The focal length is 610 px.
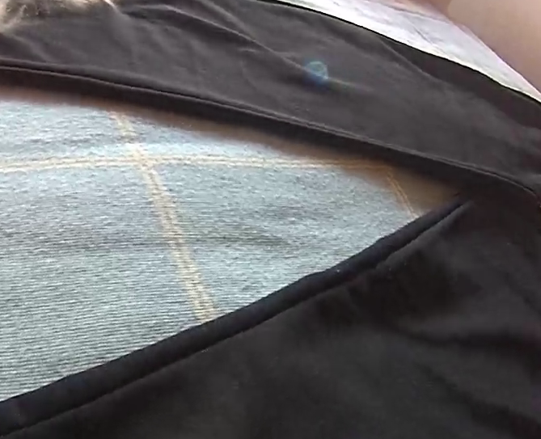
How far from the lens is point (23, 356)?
0.605 ft

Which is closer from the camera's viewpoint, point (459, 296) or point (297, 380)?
point (297, 380)

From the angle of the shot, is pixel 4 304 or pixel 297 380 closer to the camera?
pixel 4 304

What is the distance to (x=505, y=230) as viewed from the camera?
0.38 m

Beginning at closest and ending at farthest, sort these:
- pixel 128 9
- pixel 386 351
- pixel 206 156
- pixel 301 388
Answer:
1. pixel 301 388
2. pixel 386 351
3. pixel 206 156
4. pixel 128 9

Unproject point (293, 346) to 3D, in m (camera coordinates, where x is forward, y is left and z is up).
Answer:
(0.233, -0.010, -0.049)

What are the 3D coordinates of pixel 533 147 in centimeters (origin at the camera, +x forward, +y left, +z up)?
(54.6, -25.8, 7.6)

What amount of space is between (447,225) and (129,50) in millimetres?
224

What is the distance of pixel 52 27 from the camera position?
0.37m

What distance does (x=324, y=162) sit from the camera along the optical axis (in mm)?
350

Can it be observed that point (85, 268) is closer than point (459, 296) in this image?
Yes

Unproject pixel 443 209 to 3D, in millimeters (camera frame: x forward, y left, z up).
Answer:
(360, -107, 8)

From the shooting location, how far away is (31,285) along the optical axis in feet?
0.68

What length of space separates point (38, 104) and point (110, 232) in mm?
97

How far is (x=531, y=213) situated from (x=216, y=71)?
0.805 feet

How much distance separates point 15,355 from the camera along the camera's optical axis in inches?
7.24

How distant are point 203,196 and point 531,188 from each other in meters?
0.26

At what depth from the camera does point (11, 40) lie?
33.0 centimetres

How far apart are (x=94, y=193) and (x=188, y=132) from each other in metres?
0.08

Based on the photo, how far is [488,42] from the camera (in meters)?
1.93

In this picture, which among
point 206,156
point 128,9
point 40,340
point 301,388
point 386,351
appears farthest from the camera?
point 128,9

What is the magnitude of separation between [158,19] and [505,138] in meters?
0.32

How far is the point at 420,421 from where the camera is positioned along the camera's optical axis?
23.6 centimetres
